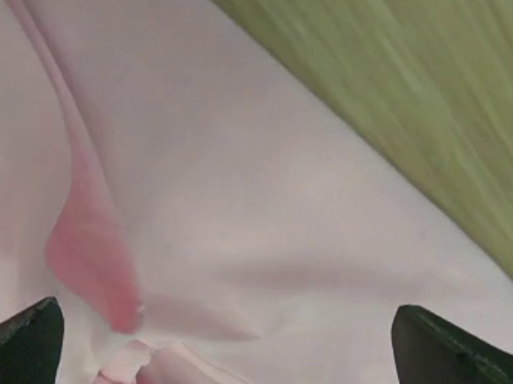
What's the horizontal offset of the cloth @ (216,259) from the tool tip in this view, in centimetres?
0.7 centimeters to the left, more or less.
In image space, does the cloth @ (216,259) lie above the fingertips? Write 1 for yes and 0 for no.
1.
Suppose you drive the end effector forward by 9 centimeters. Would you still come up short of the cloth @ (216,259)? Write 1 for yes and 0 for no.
0
